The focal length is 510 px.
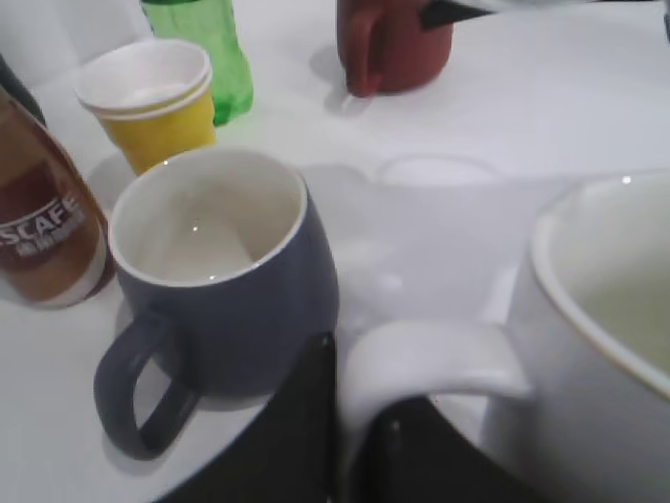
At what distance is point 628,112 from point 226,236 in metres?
0.283

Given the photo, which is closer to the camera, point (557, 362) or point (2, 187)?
point (557, 362)

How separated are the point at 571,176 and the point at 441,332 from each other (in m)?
0.262

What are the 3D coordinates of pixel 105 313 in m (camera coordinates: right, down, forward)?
(-0.121, 0.042, 0.272)

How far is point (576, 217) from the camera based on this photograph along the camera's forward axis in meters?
0.104

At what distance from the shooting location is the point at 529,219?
0.291 m

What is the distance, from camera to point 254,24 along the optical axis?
501mm

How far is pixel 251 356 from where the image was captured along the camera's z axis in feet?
0.660

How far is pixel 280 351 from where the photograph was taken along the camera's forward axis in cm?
20.7

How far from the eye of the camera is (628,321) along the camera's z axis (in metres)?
0.120

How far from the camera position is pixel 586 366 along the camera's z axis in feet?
0.231

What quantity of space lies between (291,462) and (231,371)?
0.142m

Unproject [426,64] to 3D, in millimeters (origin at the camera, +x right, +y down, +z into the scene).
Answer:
(67, -124, 381)

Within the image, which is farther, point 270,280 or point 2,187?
point 2,187

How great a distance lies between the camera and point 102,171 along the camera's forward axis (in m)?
0.361

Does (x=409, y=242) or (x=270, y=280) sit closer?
(x=270, y=280)

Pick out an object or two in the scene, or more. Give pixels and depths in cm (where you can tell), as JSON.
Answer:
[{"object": "red mug", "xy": [393, 43], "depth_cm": 36.1}, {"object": "dark grey mug", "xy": [210, 272]}, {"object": "yellow paper cup", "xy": [158, 100]}]

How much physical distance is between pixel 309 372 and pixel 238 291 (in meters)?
0.088
